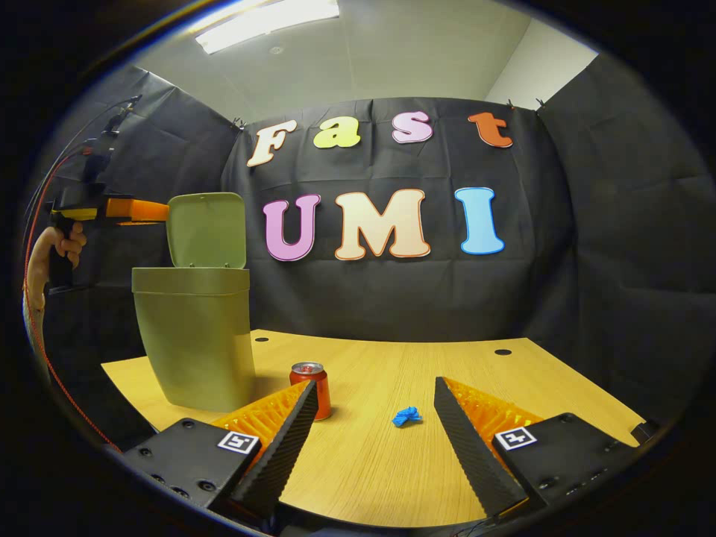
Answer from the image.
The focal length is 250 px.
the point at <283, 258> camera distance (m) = 0.982
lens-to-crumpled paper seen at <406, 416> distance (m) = 0.298
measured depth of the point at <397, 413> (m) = 0.304
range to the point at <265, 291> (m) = 1.005
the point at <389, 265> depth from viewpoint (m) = 0.842
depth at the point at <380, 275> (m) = 0.848
